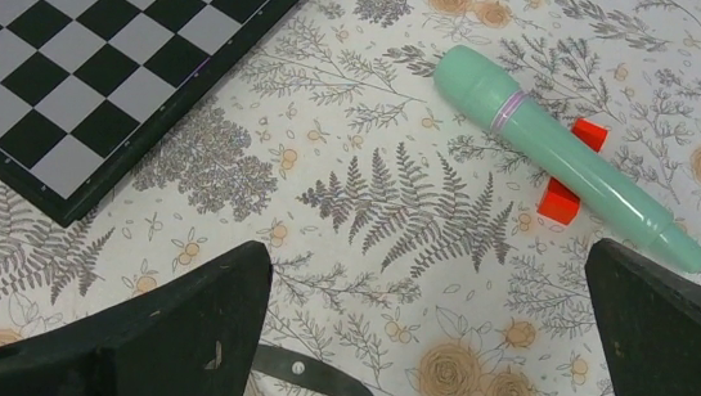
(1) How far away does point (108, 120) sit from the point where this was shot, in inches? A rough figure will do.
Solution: That's 17 in.
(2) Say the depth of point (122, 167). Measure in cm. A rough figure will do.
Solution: 42 cm.
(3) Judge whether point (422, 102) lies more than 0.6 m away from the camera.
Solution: No.
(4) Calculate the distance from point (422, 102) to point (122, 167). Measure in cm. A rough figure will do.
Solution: The distance is about 22 cm.
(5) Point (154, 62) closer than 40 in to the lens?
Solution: Yes.
